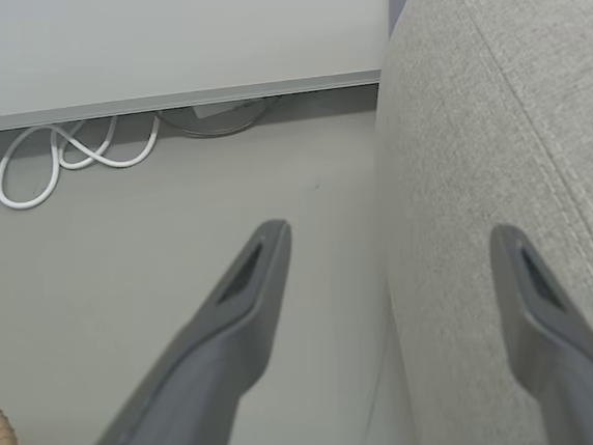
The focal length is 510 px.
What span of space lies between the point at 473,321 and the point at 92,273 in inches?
19.73

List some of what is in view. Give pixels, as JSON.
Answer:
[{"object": "looped white cable", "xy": [67, 155]}]

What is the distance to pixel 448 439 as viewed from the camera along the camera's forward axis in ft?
0.647

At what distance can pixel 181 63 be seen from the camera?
628mm

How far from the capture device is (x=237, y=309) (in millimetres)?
85

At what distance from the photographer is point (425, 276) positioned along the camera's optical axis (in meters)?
0.226

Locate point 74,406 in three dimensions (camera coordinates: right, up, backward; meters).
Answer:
(-0.195, -0.163, -0.494)

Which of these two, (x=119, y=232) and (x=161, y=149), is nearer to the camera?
(x=119, y=232)

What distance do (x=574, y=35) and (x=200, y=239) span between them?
48.3 cm

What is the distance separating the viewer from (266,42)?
2.010 ft

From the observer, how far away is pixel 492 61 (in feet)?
0.669

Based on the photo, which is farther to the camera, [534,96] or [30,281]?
[30,281]

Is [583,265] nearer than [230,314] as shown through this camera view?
No

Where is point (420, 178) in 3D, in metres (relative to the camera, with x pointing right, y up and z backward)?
(0.060, 0.021, -0.241)

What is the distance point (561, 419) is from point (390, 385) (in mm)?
414

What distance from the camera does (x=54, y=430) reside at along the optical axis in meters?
0.480

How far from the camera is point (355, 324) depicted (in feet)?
1.656

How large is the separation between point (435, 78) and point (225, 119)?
526 millimetres
